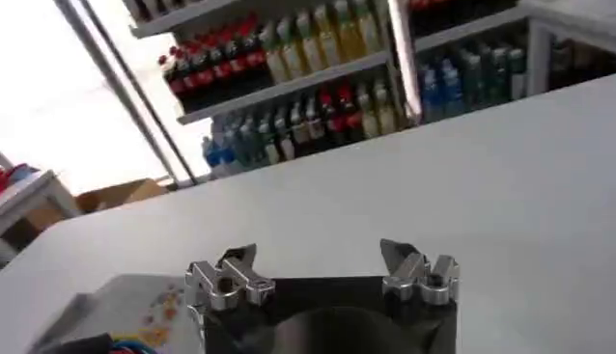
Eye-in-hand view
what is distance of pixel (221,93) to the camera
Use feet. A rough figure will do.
~4 feet
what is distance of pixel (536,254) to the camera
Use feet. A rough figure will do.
~1 foot
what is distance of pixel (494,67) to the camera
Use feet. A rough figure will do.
~4 feet
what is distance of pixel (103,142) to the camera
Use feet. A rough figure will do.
~8 feet
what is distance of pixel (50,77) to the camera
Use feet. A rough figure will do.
~7 feet
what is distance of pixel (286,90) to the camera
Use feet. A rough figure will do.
~4 feet
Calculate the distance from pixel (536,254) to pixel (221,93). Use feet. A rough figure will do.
~4 feet
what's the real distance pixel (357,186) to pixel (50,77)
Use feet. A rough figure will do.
~8 feet
